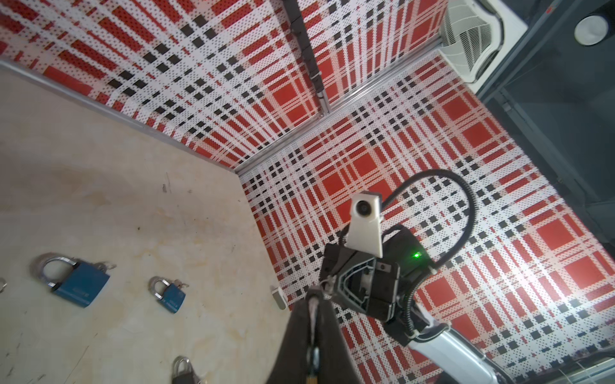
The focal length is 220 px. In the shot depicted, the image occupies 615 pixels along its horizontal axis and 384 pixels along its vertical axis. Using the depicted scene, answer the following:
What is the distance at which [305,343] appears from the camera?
0.067 m

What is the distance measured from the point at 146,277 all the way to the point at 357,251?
0.360 meters

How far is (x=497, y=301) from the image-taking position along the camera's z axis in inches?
26.18

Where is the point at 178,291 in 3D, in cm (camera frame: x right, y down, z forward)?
(-24.5, 17.4, 39.6)

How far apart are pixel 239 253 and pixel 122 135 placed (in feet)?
1.284

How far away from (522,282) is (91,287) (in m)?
1.013

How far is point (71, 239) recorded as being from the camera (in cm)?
30.5

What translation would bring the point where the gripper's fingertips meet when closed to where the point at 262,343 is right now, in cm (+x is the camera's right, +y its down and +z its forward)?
(-12.6, 31.3, 45.2)

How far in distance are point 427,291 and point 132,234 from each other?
81.3 cm

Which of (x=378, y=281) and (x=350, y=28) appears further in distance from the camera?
(x=350, y=28)

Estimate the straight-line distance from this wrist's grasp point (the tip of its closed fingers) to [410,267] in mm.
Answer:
290

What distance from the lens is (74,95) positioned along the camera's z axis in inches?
16.71

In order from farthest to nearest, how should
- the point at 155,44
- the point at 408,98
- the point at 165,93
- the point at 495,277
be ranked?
the point at 408,98 → the point at 495,277 → the point at 165,93 → the point at 155,44

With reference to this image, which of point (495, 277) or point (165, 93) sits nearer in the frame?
point (165, 93)

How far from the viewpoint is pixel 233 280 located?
0.567m

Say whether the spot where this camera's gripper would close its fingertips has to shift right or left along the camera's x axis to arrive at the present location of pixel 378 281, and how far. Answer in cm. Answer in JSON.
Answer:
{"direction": "right", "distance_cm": 8.6}

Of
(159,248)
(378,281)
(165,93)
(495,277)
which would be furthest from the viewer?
(495,277)

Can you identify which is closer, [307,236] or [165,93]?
[165,93]

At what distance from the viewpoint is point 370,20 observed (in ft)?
2.039

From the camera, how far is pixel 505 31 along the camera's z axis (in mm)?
1796

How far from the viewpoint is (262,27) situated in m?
0.510

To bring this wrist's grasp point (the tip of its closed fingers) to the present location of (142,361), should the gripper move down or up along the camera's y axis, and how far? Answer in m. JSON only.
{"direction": "down", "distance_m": 0.179}

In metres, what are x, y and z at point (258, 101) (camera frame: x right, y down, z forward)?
(-0.176, -0.267, 0.703)

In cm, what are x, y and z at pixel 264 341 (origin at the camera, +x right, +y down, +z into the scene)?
(-12.4, 36.7, 55.9)

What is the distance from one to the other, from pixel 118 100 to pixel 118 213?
29.2 cm

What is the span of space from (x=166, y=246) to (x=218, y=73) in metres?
0.414

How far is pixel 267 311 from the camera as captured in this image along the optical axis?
0.632 meters
